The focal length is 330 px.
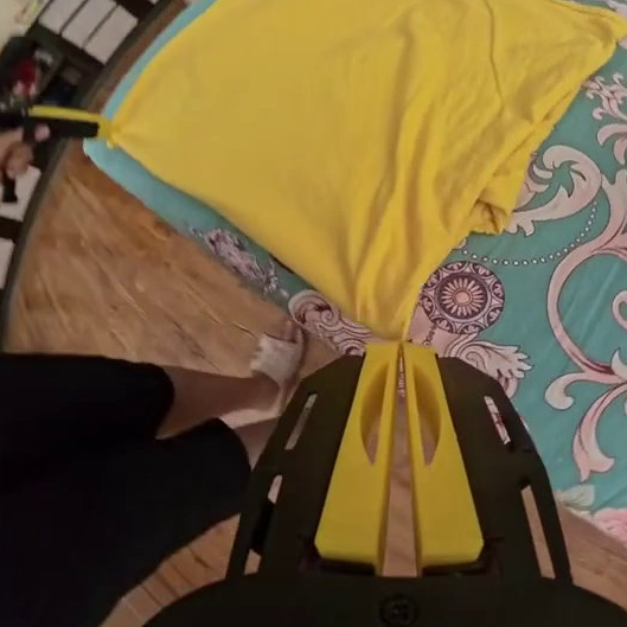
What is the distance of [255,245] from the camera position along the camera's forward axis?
30.1 cm

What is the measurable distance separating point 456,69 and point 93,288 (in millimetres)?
1920

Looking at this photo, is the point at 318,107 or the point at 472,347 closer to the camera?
the point at 472,347

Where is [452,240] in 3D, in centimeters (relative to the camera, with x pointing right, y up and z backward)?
(9.1, 5.2, -21.0)

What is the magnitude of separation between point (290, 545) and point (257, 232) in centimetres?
25.6

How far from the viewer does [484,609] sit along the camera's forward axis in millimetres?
34

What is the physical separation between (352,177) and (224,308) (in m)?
1.00

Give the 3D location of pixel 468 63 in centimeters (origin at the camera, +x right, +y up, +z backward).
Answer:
(12.5, 23.6, -23.8)

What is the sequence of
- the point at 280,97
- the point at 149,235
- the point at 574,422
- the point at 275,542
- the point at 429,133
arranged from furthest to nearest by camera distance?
the point at 149,235 > the point at 280,97 > the point at 429,133 > the point at 574,422 > the point at 275,542

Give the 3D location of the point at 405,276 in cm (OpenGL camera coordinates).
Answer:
(6.0, 2.5, -21.6)

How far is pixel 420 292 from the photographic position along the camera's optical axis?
9.11 inches

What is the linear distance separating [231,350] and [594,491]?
1110 millimetres

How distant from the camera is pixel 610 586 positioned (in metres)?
0.50

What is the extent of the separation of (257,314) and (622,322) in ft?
3.41

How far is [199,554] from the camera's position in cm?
109.1

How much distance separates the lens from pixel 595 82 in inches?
7.57

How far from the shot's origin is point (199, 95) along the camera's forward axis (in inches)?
14.19

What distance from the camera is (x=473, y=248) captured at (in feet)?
0.72

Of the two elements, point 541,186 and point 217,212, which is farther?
point 217,212

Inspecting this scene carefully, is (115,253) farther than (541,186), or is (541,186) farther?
(115,253)

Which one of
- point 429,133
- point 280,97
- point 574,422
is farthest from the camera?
point 280,97

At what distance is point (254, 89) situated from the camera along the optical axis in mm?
325

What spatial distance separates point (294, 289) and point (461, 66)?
0.25 metres
